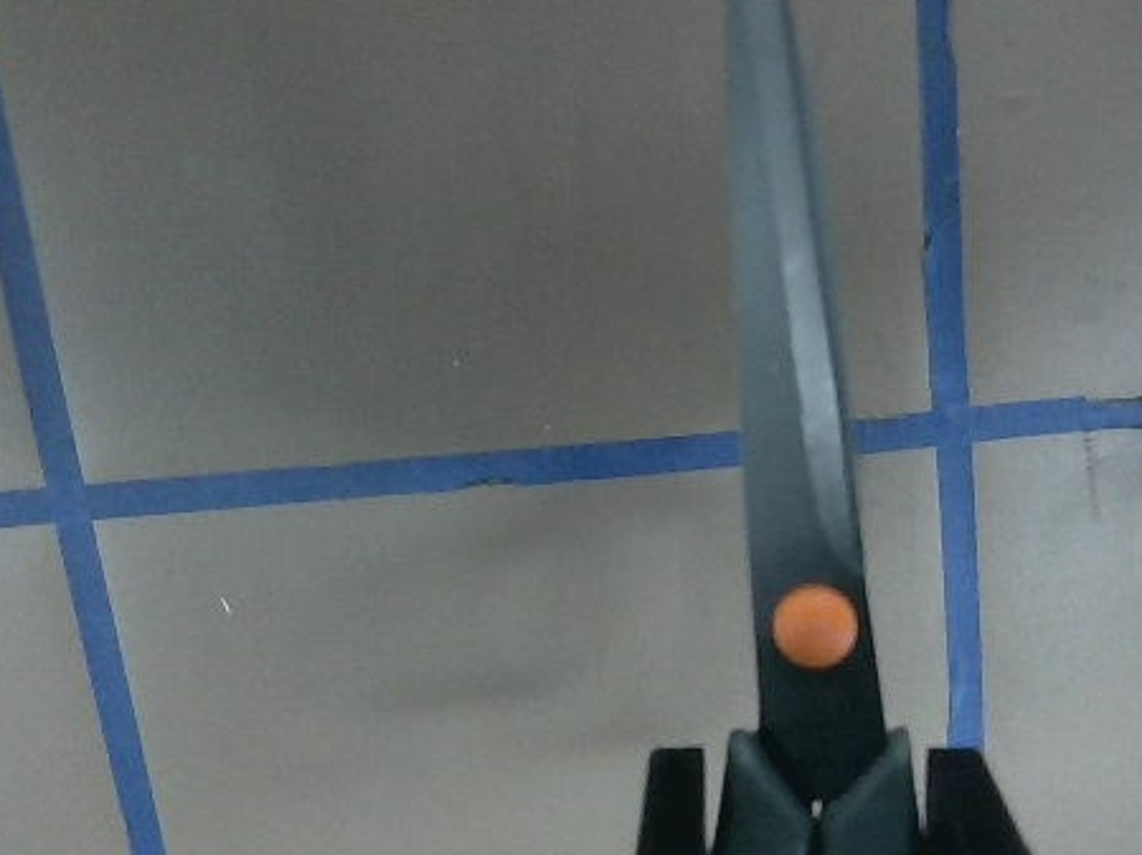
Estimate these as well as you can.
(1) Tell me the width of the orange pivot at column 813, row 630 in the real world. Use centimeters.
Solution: 1.0cm
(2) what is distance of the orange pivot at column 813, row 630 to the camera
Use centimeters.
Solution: 14.3cm
